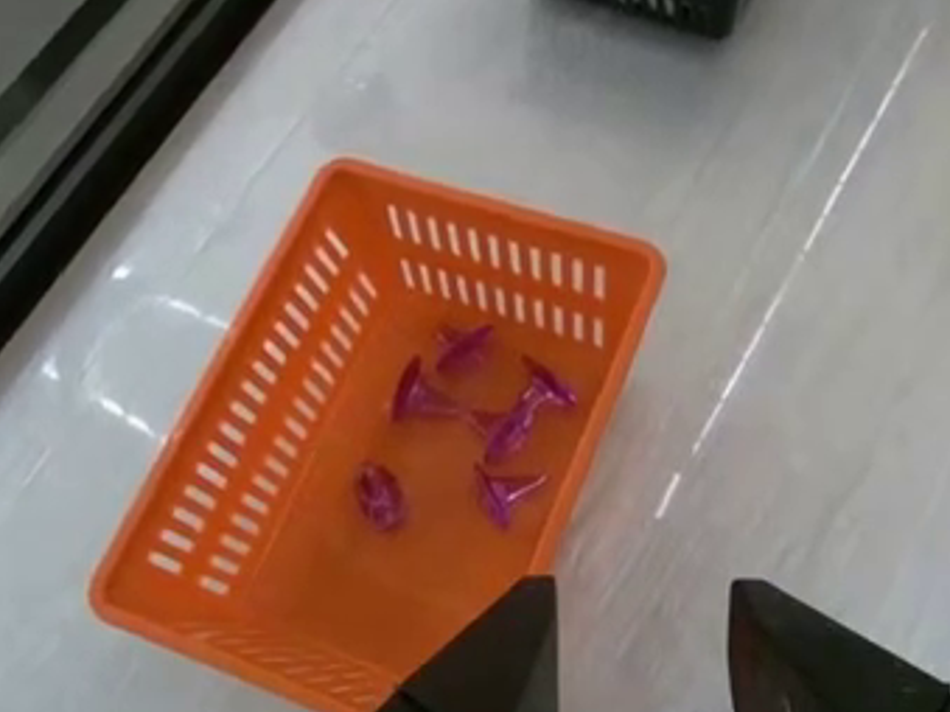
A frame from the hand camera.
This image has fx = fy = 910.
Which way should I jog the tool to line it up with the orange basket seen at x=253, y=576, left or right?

The answer is left.

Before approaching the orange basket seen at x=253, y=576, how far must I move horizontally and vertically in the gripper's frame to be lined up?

It's 11.0 centimeters to the left and 7.9 centimeters down in the gripper's frame.

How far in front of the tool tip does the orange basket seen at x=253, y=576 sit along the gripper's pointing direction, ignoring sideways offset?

Approx. 16.5 centimeters.

